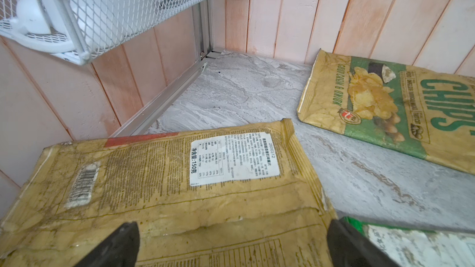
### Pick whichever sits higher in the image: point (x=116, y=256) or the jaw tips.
The jaw tips

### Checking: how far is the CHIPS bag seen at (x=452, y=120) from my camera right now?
26.2 centimetres

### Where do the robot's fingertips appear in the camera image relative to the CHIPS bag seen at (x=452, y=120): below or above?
Below

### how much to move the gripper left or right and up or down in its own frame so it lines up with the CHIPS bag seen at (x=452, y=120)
Right 28.6 centimetres / down 3.8 centimetres

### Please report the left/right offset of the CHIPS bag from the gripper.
Right 28.6 centimetres

